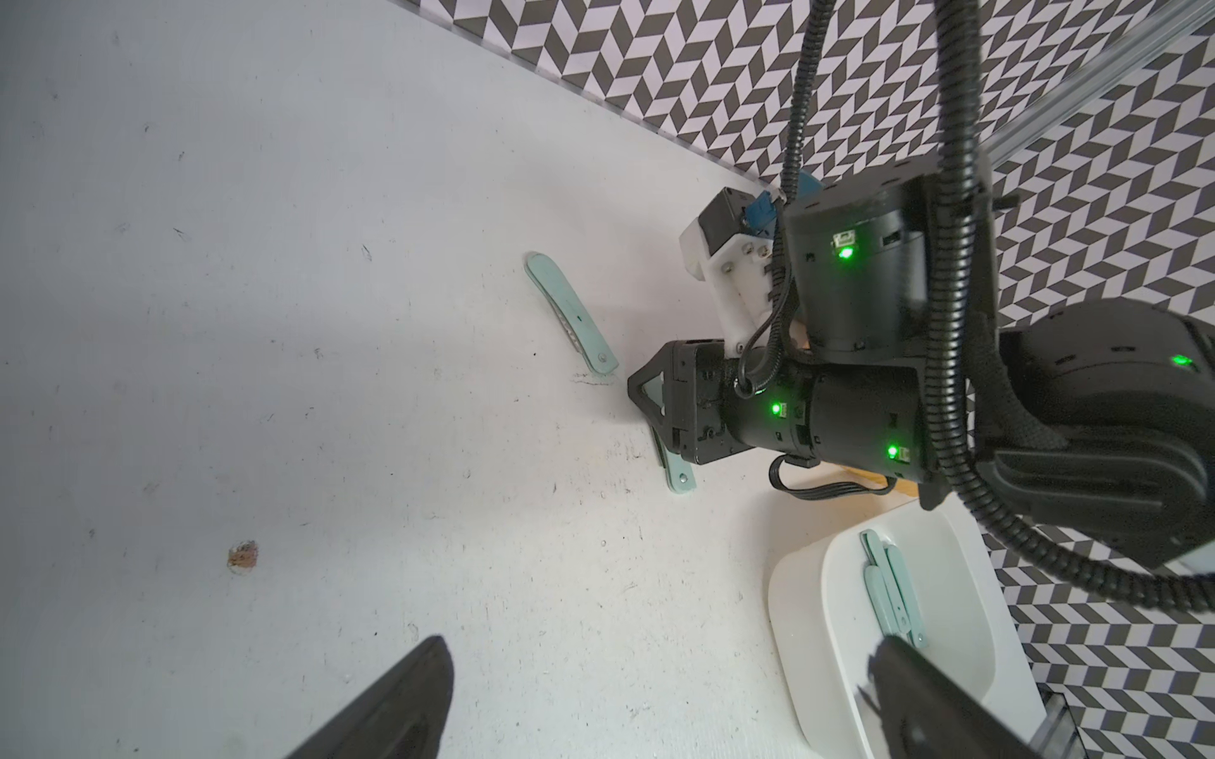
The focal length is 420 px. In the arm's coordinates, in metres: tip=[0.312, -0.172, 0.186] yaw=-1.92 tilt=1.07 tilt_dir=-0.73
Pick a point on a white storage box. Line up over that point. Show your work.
White storage box: pixel (808, 591)
Spot straight below the gripper: (460, 647)
Gap right in the image ≈ 0.227 m
Gap up in the image ≈ 0.035 m
Image right, in the arm's axes = (cos(yaw), sin(yaw)) = (cos(-1.92), sin(-1.92)) = (-0.342, -0.940)
Image up, in the arm's axes = (-sin(yaw), cos(yaw)) = (0.940, -0.342)
Move = gap right × image right + gap up × image up = 0.227 × (-0.342, -0.940) + 0.035 × (0.940, -0.342) = (-0.045, -0.225) m
Goal = tip + move = (0.312, -0.172) + (-0.045, -0.225) = (0.267, -0.397) m
Distance to move = √((-0.045)² + (-0.225)²) = 0.229 m
Lined up already (within 0.02 m)? 0.229 ≥ 0.02, so no
